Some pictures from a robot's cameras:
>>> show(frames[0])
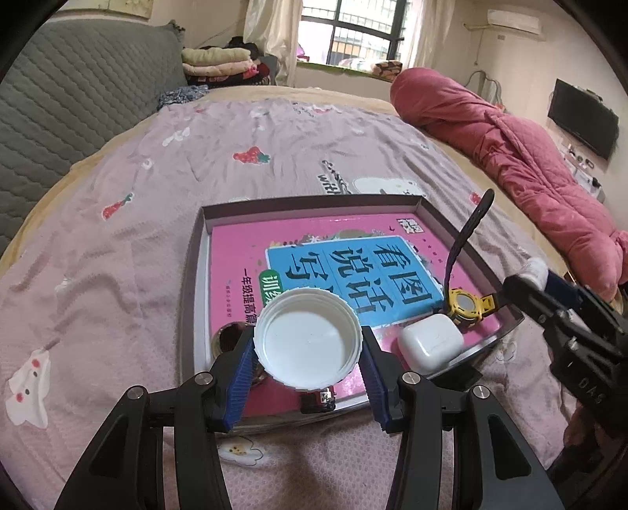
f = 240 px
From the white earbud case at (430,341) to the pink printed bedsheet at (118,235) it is 35.1 cm.
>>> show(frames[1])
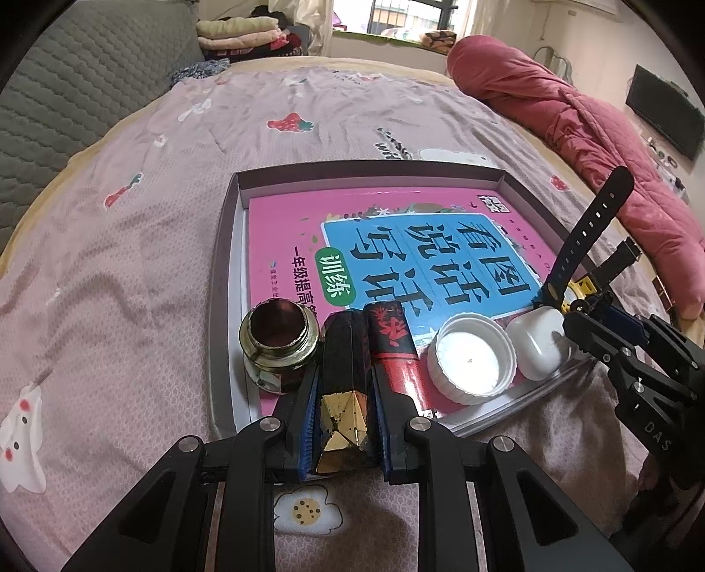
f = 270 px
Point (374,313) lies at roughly 14.8 cm from the camera.
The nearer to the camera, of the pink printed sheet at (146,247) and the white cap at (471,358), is the white cap.
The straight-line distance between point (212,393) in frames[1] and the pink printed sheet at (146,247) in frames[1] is 16.3 cm.
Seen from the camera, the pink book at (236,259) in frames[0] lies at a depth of 23.7 cm.
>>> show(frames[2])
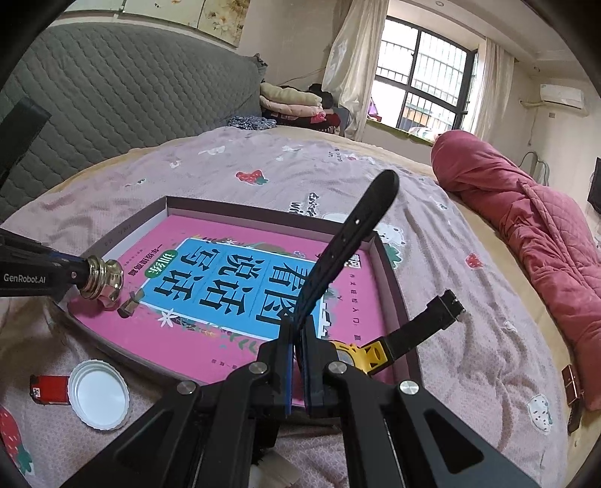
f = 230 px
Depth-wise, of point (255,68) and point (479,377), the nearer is point (479,377).
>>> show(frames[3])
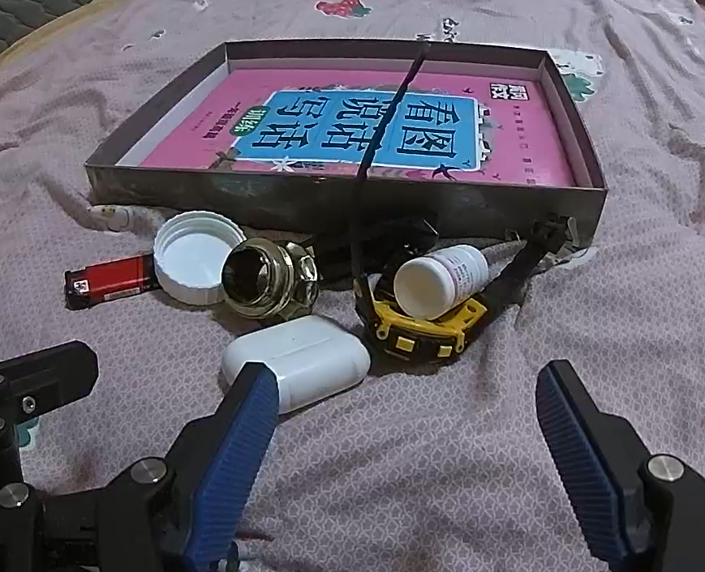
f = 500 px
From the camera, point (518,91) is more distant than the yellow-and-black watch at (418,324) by 16.9 cm.
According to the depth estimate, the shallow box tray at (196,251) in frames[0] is 21.4 cm from the camera.
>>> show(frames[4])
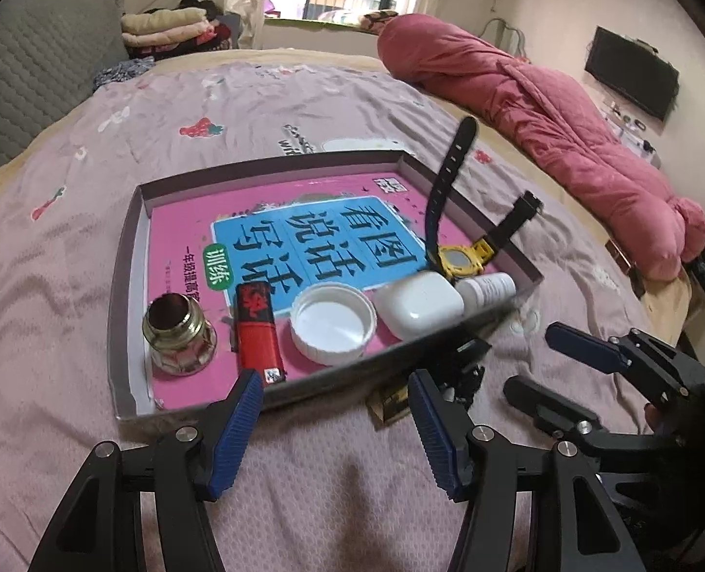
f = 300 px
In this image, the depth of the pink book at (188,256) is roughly 21.0 cm.
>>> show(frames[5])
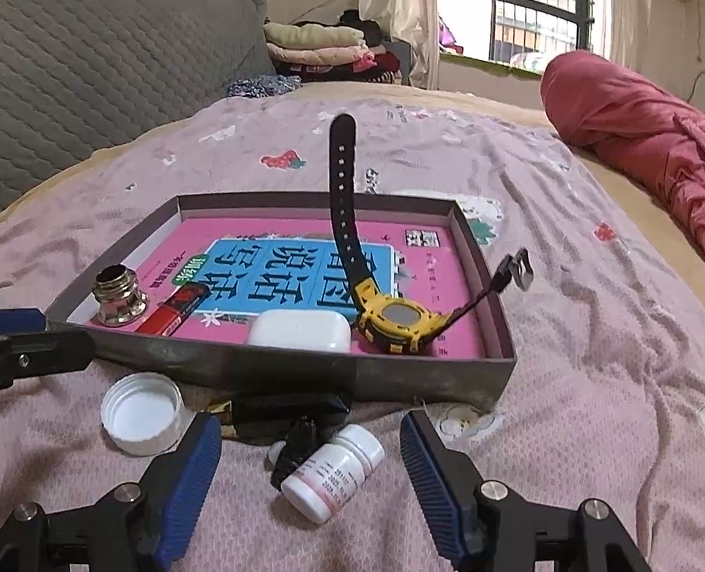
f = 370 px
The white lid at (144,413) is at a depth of 17.7 cm.
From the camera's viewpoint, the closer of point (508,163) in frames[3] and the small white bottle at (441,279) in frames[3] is the small white bottle at (441,279) in frames[3].
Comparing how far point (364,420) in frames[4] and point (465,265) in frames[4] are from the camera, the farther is point (465,265) in frames[4].
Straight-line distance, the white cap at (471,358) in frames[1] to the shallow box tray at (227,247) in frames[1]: 16.6 cm.
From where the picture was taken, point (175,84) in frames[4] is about 52.7 cm away.
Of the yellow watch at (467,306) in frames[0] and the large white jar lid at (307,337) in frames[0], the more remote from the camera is the yellow watch.
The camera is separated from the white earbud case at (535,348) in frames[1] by 13.1 cm.
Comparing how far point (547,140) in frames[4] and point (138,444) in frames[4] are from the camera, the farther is point (547,140) in frames[4].
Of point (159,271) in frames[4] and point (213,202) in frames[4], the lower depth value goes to point (159,271) in frames[4].
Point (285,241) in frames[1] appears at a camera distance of 19.4 cm.
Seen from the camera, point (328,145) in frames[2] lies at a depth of 90.8 cm.
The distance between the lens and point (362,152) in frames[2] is 107.5 cm.
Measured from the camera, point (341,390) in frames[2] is 7.0 cm away.
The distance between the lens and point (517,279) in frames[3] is 22.3 cm.
